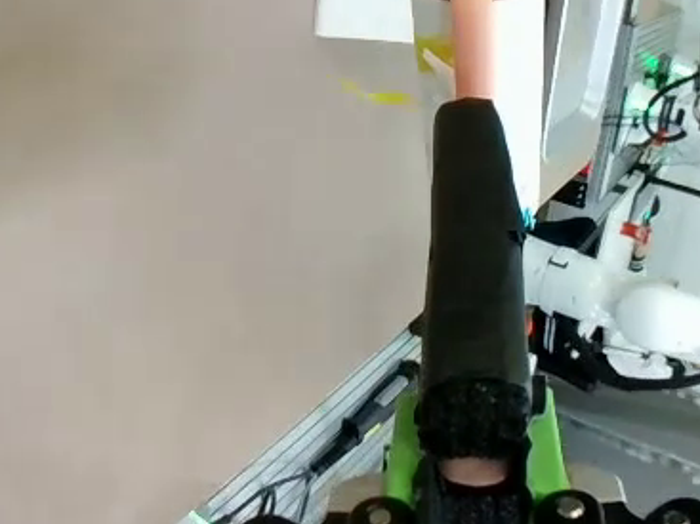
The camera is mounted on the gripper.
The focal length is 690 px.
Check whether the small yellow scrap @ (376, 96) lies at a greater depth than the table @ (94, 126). yes
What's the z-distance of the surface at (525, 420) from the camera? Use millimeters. 112 millimeters
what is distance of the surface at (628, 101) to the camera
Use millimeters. 2053 millimeters
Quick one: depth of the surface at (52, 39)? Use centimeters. 28.2 centimeters
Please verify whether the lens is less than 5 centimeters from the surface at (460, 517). no
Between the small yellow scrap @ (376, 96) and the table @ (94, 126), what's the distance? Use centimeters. 25.8 centimeters
